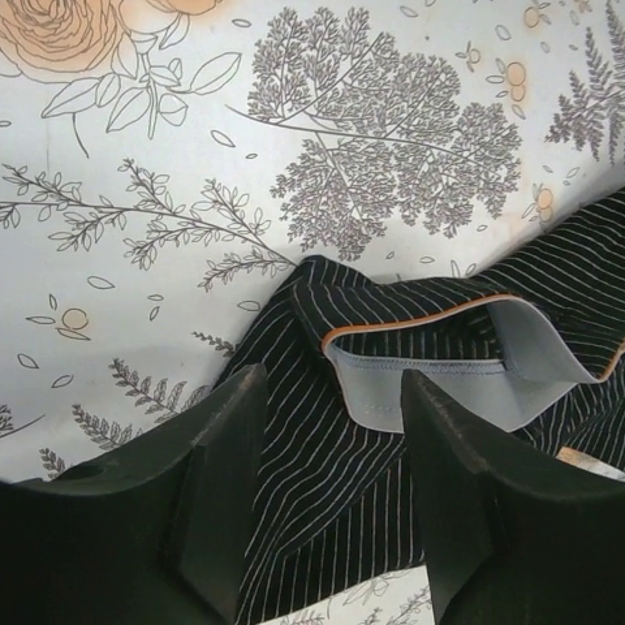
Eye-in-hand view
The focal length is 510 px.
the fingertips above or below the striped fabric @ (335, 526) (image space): above
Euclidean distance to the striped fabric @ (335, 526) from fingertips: 8cm
